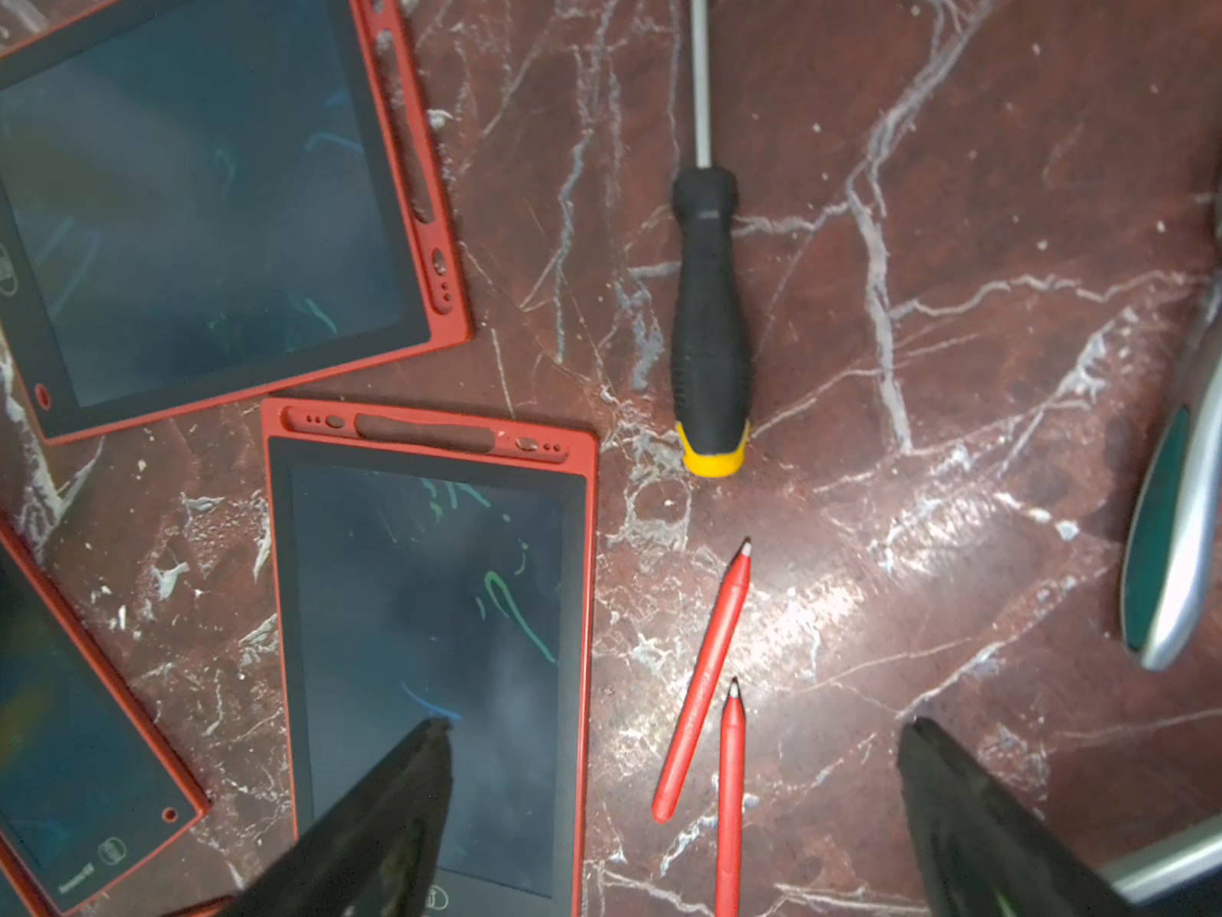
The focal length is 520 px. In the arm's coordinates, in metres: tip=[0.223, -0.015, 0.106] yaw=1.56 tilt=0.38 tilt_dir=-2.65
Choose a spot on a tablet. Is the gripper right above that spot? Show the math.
Tablet: at (433, 542)
Going straight down, the gripper lands at: (726, 563)
Gap right in the picture ≈ -0.117 m
Gap up in the picture ≈ 0.001 m
Picture right, in the arm's axes = (cos(yaw), sin(yaw)) = (cos(1.56), sin(1.56)) = (0.011, 1.000)
Picture up, in the arm's axes = (-sin(yaw), cos(yaw)) = (-1.000, 0.011)
Move = gap right × picture right + gap up × picture up = -0.117 × (0.011, 1.000) + 0.001 × (-1.000, 0.011) = (-0.002, -0.117) m
Goal = tip + move = (0.223, -0.015) + (-0.002, -0.117) = (0.221, -0.132) m
Distance to move = √((-0.002)² + (-0.117)²) = 0.117 m
Lined up (within 0.02 m)? 0.117 ≥ 0.02, so no
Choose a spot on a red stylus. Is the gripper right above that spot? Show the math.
Red stylus: at (738, 578)
Going straight down, the gripper lands at: (726, 563)
Gap right in the picture ≈ 0.005 m
Gap up in the picture ≈ -0.005 m
Picture right, in the arm's axes = (cos(yaw), sin(yaw)) = (cos(1.56), sin(1.56)) = (0.011, 1.000)
Picture up, in the arm's axes = (-sin(yaw), cos(yaw)) = (-1.000, 0.011)
Move = gap right × picture right + gap up × picture up = 0.005 × (0.011, 1.000) + (-0.005) × (-1.000, 0.011) = (0.005, 0.005) m
Goal = tip + move = (0.223, -0.015) + (0.005, 0.005) = (0.228, -0.010) m
Distance to move = √(0.005² + 0.005²) = 0.007 m
Lined up (within 0.02 m)? 0.007 < 0.02, so yes
